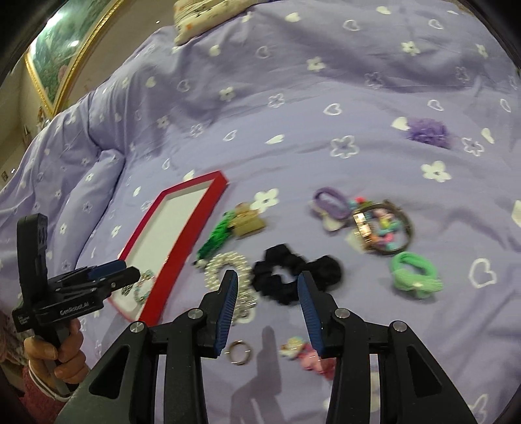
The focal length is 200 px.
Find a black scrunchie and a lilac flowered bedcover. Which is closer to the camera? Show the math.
Black scrunchie: at (326, 271), depth ≈ 16.5 cm
Lilac flowered bedcover: at (295, 98), depth ≈ 40.5 cm
Compare the depths: 16.5 < 40.5
Answer: black scrunchie
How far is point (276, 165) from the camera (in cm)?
32.1
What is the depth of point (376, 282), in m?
0.153
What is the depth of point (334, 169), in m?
0.261
